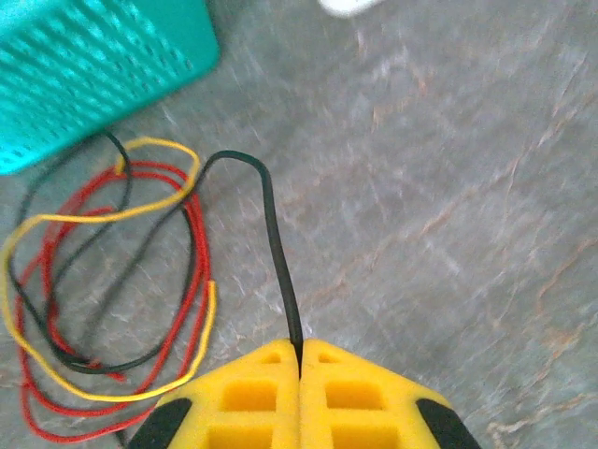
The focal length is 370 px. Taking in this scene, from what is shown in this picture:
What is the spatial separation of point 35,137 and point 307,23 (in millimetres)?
195

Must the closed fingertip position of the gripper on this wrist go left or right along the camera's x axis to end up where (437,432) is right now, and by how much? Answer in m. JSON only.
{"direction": "right", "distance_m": 0.020}

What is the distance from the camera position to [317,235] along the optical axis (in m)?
0.196

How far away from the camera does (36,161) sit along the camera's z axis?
0.269m

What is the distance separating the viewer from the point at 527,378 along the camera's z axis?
15.2 cm

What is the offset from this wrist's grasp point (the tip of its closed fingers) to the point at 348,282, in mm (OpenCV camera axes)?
(23, -5, 91)

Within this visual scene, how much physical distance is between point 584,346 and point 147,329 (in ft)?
0.703

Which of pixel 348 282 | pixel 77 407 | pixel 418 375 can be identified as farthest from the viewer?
pixel 77 407

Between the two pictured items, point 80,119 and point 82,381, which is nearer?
point 82,381

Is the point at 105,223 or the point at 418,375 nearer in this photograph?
the point at 418,375

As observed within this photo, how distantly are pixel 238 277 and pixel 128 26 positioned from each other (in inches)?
5.54

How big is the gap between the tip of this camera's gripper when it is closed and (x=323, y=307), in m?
0.092

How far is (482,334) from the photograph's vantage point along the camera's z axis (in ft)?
0.528

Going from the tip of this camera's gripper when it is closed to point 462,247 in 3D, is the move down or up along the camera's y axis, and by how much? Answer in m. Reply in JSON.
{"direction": "up", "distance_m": 0.023}

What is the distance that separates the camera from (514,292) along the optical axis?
0.162 metres

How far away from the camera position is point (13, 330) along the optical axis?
23.3cm

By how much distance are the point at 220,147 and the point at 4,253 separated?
6.87 inches

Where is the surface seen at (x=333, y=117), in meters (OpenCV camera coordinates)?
(0.018, -0.061, 0.215)

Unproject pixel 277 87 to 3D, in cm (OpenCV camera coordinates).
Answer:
(-1.6, -8.5, 23.2)

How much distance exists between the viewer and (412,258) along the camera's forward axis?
17.9cm

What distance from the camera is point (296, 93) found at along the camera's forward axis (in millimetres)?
227

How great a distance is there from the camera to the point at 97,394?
205 millimetres

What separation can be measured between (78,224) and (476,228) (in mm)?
246

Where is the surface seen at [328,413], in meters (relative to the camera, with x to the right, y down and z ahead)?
(0.004, 0.032, 0.060)

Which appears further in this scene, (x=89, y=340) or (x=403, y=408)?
(x=89, y=340)

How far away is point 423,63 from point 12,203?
0.303m

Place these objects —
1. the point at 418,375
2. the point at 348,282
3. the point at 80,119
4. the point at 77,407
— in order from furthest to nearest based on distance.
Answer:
the point at 80,119 > the point at 77,407 > the point at 348,282 > the point at 418,375
